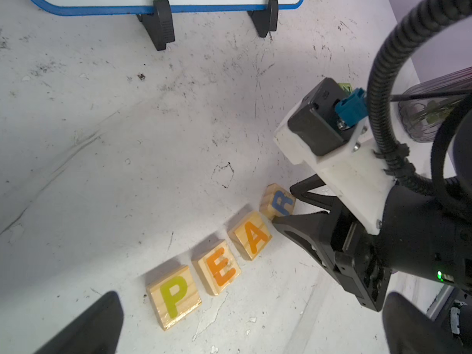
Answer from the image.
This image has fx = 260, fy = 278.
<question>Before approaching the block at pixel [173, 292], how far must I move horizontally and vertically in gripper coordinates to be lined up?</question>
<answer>left by 59 mm, down by 75 mm</answer>
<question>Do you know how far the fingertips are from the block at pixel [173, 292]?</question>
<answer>114 mm</answer>
